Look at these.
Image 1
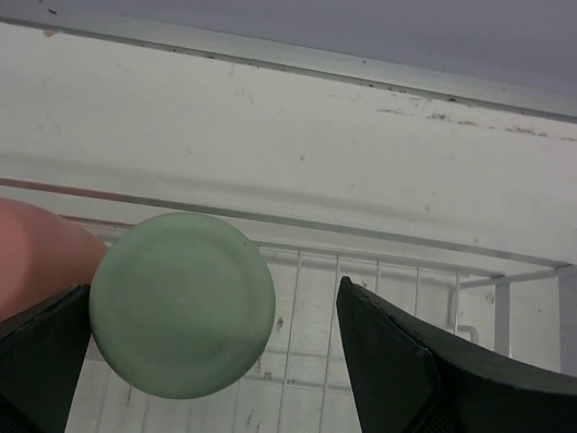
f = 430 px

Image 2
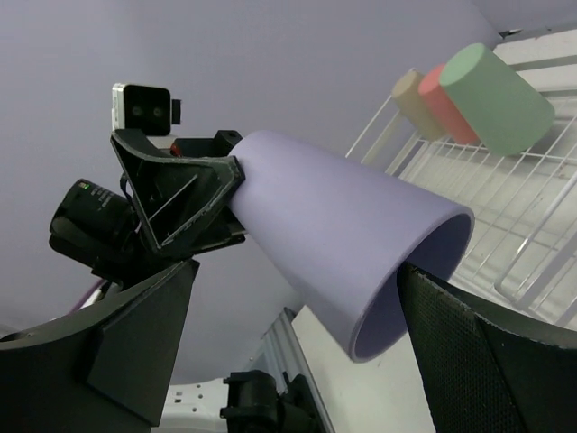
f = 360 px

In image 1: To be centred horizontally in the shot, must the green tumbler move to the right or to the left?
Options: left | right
right
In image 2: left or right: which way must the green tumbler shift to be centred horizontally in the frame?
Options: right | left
left
